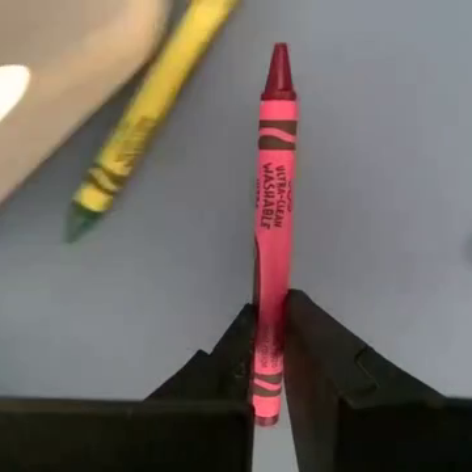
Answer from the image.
Q: Drawing a vertical divider line midway between the red crayon at (273, 197) and the yellow crayon at (130, 131), which side of it is the red crayon at (273, 197) on, right or left?
[a] right [b] left
A: a
Q: If a robot sorting these two by position mixed up its rule and ordered them right-to-left instead of left-to-right, which comes first, the red crayon at (273, 197) or the yellow crayon at (130, 131)?
[a] the yellow crayon [b] the red crayon
A: b
